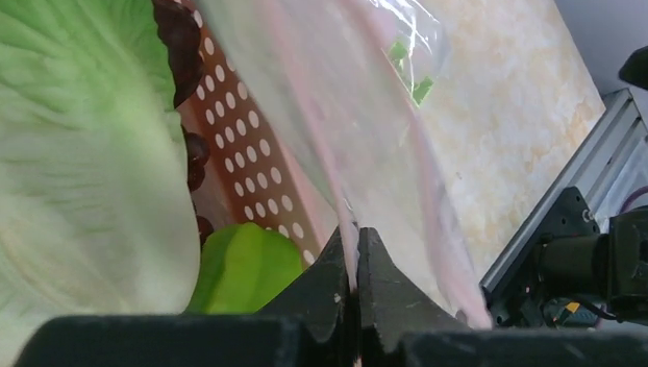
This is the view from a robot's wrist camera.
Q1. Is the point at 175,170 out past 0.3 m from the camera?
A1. no

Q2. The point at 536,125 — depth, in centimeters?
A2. ~46.2 cm

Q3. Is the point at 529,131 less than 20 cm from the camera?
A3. no

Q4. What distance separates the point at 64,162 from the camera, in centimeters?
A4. ~12.6 cm

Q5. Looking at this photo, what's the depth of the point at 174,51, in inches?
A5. ~8.3 in

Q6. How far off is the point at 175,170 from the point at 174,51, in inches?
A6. ~3.5 in

